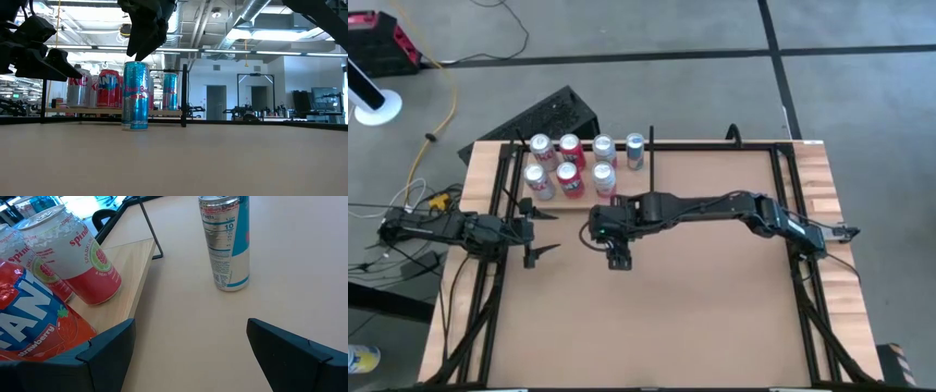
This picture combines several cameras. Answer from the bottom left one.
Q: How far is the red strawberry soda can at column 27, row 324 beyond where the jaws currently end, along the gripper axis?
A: 2.7 cm.
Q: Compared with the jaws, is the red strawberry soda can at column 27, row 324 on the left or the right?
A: Left.
